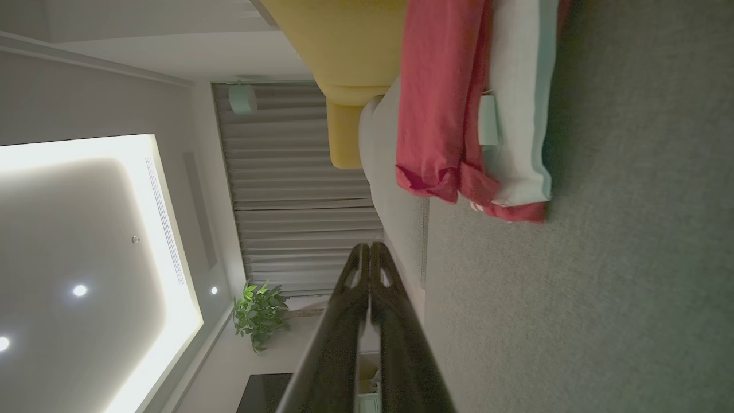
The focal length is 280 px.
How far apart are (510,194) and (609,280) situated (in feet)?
0.202

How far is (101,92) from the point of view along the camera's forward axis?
6.833 feet

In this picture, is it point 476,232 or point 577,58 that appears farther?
point 476,232

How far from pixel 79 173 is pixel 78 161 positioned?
8.6 centimetres

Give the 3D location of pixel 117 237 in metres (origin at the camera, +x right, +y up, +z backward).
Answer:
(-2.077, -0.070, -2.281)

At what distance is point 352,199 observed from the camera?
3.860m

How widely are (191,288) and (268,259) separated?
1.097 metres

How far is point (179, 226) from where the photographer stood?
122.43 inches

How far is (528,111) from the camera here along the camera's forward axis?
0.426 feet

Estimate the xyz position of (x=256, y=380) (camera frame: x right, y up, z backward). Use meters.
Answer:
(-1.140, -1.549, -2.856)

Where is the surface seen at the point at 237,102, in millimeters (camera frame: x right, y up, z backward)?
(-1349, 1314, -2892)

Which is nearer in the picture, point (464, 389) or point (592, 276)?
point (592, 276)

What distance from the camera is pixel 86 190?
202.6 centimetres

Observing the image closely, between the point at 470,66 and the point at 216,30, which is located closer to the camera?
the point at 470,66

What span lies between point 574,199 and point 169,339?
359.6 centimetres

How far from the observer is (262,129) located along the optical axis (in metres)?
3.491

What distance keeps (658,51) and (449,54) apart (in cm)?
8.8

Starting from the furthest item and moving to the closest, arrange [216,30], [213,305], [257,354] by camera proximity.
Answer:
1. [213,305]
2. [257,354]
3. [216,30]

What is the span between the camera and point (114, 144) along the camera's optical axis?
2248mm

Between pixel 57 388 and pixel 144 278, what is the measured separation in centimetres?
108.2

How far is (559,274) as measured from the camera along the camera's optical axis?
14.7 centimetres

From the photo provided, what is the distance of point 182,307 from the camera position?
120.78 inches

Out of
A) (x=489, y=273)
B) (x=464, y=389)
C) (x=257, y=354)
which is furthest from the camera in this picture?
(x=257, y=354)
